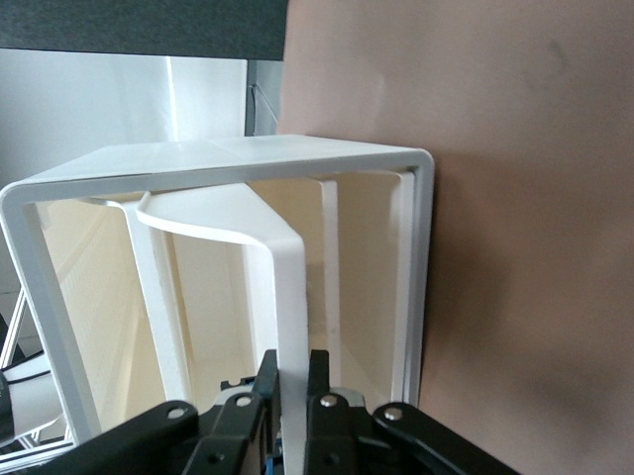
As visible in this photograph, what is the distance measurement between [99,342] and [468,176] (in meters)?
0.315

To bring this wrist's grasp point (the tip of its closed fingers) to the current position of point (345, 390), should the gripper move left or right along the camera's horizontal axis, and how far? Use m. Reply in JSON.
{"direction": "right", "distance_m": 0.019}

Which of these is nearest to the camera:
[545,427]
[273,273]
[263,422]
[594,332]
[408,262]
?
[263,422]

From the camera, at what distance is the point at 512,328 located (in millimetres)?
263

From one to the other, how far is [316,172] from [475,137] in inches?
4.63

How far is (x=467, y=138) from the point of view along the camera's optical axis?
0.283 meters

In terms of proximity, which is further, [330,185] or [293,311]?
[330,185]

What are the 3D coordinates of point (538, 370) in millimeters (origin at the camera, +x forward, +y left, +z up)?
(247, -141, -84)

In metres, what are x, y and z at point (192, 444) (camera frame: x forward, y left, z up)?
(0.107, 0.036, -0.057)

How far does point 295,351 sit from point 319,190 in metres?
0.178

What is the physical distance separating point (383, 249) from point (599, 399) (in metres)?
0.195

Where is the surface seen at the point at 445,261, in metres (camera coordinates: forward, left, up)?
(0.324, -0.106, -0.017)

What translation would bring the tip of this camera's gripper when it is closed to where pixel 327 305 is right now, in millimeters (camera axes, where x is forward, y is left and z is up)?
(177, -17, 6)

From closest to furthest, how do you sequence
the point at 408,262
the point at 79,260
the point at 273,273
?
1. the point at 273,273
2. the point at 79,260
3. the point at 408,262

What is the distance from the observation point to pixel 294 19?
0.606 meters

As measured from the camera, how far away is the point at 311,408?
115mm

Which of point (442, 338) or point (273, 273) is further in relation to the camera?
point (442, 338)

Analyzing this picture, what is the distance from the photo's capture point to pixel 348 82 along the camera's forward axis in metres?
0.454

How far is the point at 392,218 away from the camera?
338 millimetres

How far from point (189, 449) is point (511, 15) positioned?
0.285m

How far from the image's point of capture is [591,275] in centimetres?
20.7

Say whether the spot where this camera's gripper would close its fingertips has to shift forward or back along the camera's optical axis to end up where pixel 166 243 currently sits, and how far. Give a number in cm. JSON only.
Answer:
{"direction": "forward", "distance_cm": 9.1}

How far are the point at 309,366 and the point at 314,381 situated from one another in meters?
0.013

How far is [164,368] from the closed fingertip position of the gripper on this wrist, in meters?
0.138

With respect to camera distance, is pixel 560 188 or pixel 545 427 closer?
pixel 560 188

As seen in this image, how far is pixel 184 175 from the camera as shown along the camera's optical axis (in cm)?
24.0

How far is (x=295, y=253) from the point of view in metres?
0.139
